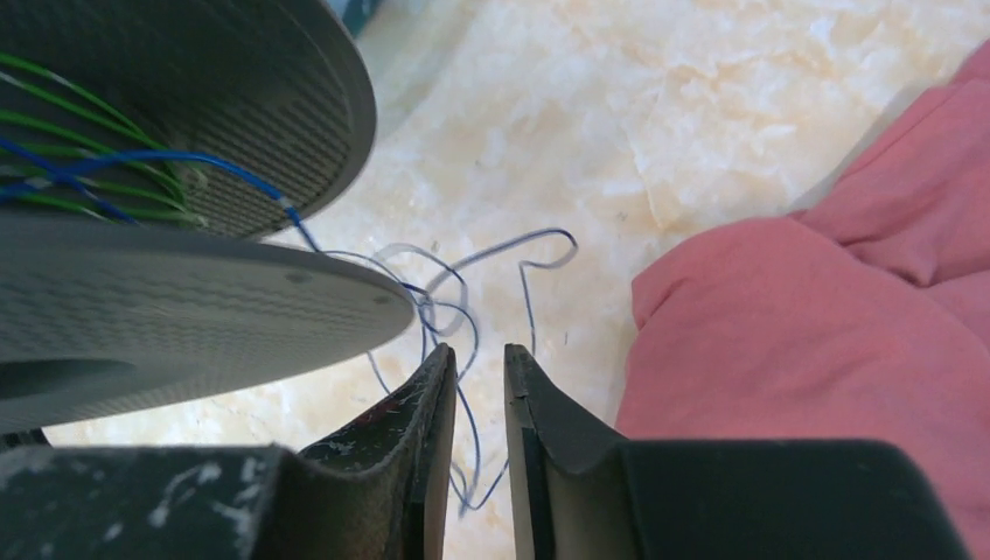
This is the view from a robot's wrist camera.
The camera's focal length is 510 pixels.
Q1. Need to know: does aligning with the red cloth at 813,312 require a leftward move of the jaws? Answer yes or no.
A1. No.

Q2. Give the distance from the end effector fingertips to the spool at 162,314. [mm]
A2. About 84 millimeters.

Q3. Quick check: fingertips to the red cloth, along the approach axis, how far (mm)?
A3. About 59 millimeters.

